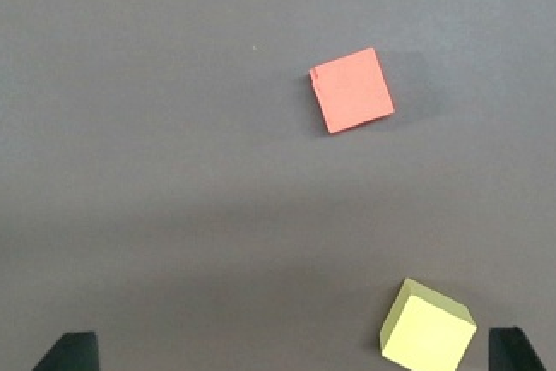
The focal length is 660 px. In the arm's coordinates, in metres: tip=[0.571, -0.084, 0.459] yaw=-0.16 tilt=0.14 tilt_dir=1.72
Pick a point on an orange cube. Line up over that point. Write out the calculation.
Orange cube: pixel (348, 84)
Going straight down, the gripper lands at: (345, 169)
Gap right in the image ≈ 0.005 m
Gap up in the image ≈ 0.078 m
Image right, in the arm's axes = (cos(yaw), sin(yaw)) = (cos(-0.16), sin(-0.16)) = (0.987, -0.159)
Image up, in the arm's axes = (-sin(yaw), cos(yaw)) = (0.159, 0.987)
Move = gap right × image right + gap up × image up = 0.005 × (0.987, -0.159) + 0.078 × (0.159, 0.987) = (0.017, 0.076) m
Goal = tip + move = (0.571, -0.084) + (0.017, 0.076) = (0.588, -0.008) m
Length of the move = √(0.017² + 0.076²) = 0.078 m
Lined up before the move (within 0.02 m)? 0.078 ≥ 0.02, so no
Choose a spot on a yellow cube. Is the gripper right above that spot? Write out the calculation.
Yellow cube: pixel (428, 329)
Going straight down, the gripper lands at: (345, 169)
Gap right in the image ≈ 0.070 m
Gap up in the image ≈ -0.134 m
Image right, in the arm's axes = (cos(yaw), sin(yaw)) = (cos(-0.16), sin(-0.16)) = (0.987, -0.159)
Image up, in the arm's axes = (-sin(yaw), cos(yaw)) = (0.159, 0.987)
Move = gap right × image right + gap up × image up = 0.070 × (0.987, -0.159) + (-0.134) × (0.159, 0.987) = (0.048, -0.143) m
Goal = tip + move = (0.571, -0.084) + (0.048, -0.143) = (0.619, -0.227) m
Length of the move = √(0.048² + (-0.143)²) = 0.151 m
Lined up (within 0.02 m)? 0.151 ≥ 0.02, so no
